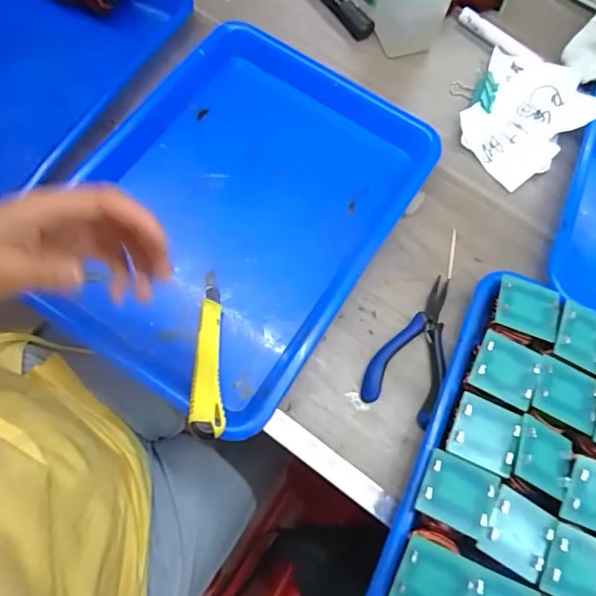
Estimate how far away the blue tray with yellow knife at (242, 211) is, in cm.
41.6
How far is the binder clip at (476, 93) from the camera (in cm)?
48.3
